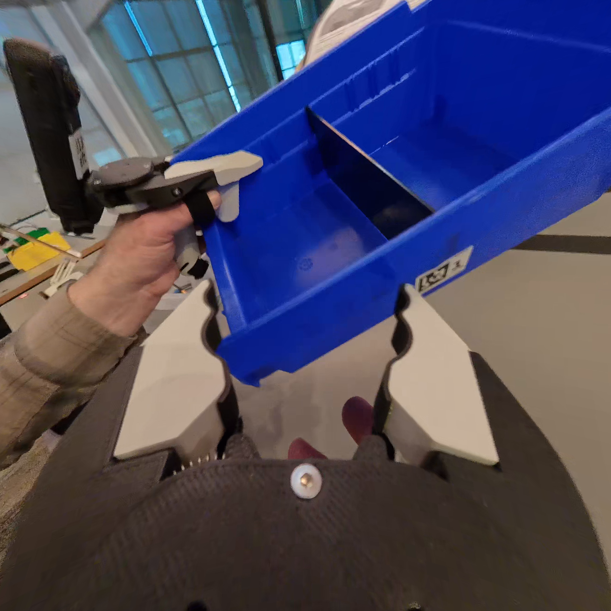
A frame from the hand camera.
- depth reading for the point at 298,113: 24.4 cm
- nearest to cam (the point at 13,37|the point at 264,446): the point at 264,446
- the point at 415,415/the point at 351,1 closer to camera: the point at 415,415
